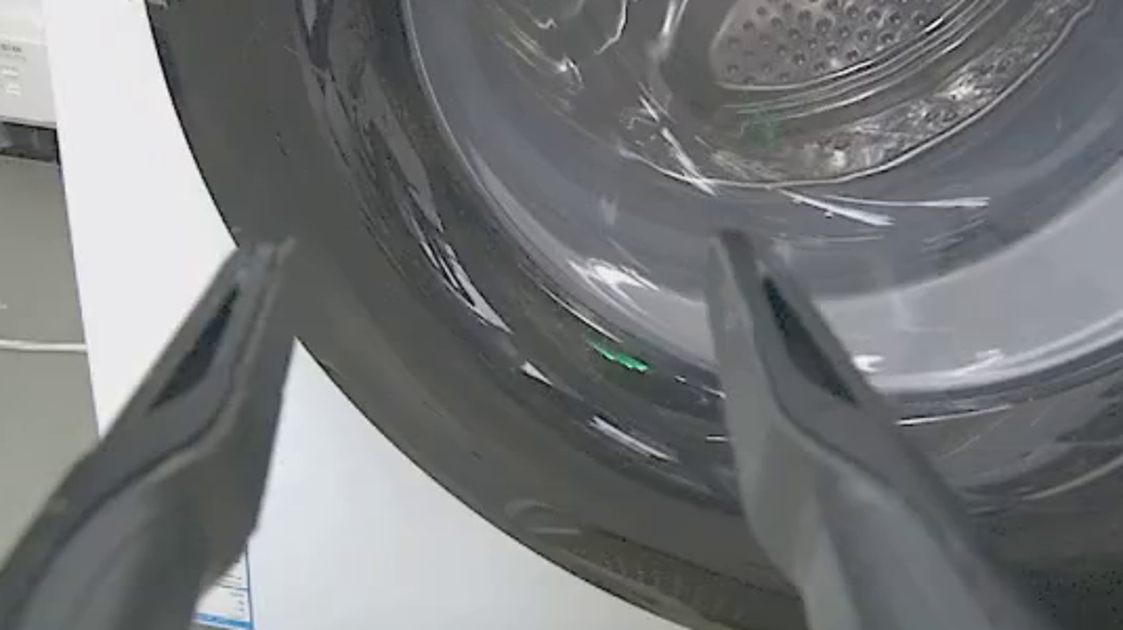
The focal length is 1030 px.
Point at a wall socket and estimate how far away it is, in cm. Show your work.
Position in the image: (7, 40)
Edges: (5, 20), (18, 122)
Span in the image = √((18 - 5)² + (122 - 20)²) = 103 px
True span ≈ 11.3 cm
Distance from the camera = focal length · true span / span in the image = 1030 · 11.3 / 103 = 113.0 cm
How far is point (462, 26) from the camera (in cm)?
42.8
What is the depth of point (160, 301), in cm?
49.2
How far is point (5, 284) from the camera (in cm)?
94.9
